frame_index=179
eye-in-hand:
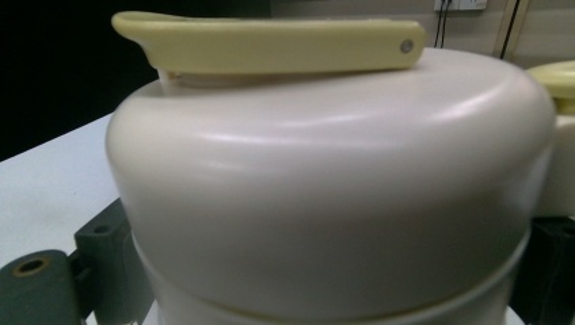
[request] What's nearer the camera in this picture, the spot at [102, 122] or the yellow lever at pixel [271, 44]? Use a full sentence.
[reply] Between the spot at [102, 122] and the yellow lever at pixel [271, 44], the one more in the foreground is the yellow lever at pixel [271, 44].
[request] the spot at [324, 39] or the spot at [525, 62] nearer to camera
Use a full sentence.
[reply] Comparing the spot at [324, 39] and the spot at [525, 62], the smaller distance from the camera belongs to the spot at [324, 39].
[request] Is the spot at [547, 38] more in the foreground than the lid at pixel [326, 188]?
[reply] No
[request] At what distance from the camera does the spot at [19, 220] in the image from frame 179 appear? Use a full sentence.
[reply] The distance between the camera and the spot at [19, 220] in the image from frame 179 comes out to 24.7 cm.
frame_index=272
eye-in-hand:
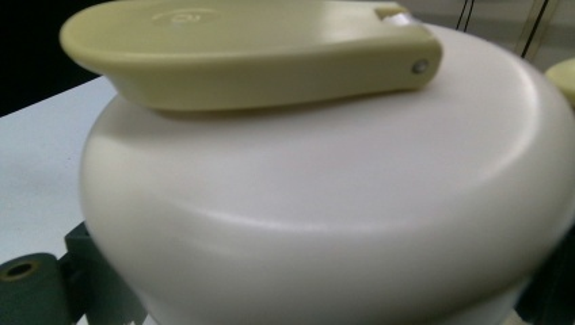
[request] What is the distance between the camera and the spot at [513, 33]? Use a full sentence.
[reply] The distance between the lens and the spot at [513, 33] is 108.9 cm.
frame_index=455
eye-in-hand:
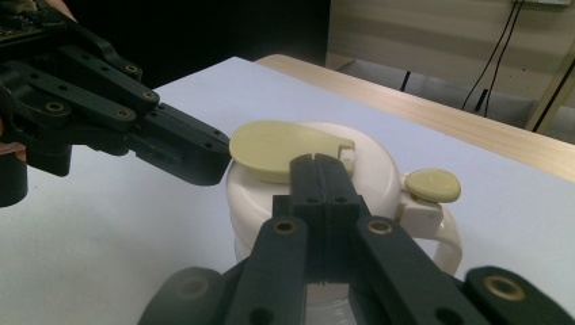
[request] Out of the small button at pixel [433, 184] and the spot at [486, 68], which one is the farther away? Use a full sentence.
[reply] Of the pair the small button at pixel [433, 184] and the spot at [486, 68], the one farther out is the spot at [486, 68].
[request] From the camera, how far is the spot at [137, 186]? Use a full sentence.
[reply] The spot at [137, 186] sits 29.7 cm from the camera.
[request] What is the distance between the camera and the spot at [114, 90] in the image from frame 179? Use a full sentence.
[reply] The estimated depth of the spot at [114, 90] in the image from frame 179 from the camera is 79.0 cm.
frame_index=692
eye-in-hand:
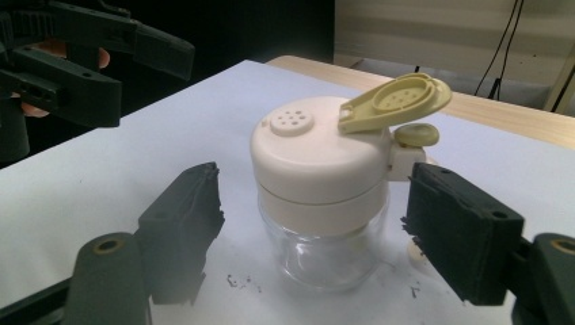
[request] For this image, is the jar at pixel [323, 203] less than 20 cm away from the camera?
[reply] Yes
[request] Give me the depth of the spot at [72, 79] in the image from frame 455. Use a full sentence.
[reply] The range from the camera to the spot at [72, 79] in the image from frame 455 is 13.7 cm.
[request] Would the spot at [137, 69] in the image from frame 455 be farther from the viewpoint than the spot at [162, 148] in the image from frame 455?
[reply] Yes
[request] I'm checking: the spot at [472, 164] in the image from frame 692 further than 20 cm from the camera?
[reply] Yes
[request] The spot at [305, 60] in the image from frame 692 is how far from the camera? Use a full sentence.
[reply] The spot at [305, 60] in the image from frame 692 is at a depth of 60.3 cm.
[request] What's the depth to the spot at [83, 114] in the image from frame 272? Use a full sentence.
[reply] The spot at [83, 114] in the image from frame 272 sits 30.6 cm from the camera.
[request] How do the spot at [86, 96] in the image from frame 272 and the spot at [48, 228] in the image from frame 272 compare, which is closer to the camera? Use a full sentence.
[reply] Of the two, the spot at [86, 96] in the image from frame 272 and the spot at [48, 228] in the image from frame 272, the one nearest the camera is the spot at [48, 228] in the image from frame 272.
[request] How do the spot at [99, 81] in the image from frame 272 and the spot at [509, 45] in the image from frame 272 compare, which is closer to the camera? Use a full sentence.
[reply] Of the spot at [99, 81] in the image from frame 272 and the spot at [509, 45] in the image from frame 272, the camera is closer to the spot at [99, 81] in the image from frame 272.
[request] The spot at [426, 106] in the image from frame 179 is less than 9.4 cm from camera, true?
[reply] Yes
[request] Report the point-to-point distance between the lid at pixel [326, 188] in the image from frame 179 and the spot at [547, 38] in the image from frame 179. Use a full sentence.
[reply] The real-world distance between the lid at pixel [326, 188] in the image from frame 179 and the spot at [547, 38] in the image from frame 179 is approximately 143.4 cm.
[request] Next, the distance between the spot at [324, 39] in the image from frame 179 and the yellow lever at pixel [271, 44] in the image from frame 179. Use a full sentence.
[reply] As the crow flies, the spot at [324, 39] in the image from frame 179 to the yellow lever at pixel [271, 44] in the image from frame 179 is 1.0 cm.
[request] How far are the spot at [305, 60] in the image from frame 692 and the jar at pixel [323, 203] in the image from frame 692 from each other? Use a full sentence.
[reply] The direct distance between the spot at [305, 60] in the image from frame 692 and the jar at pixel [323, 203] in the image from frame 692 works out to 51.2 cm.
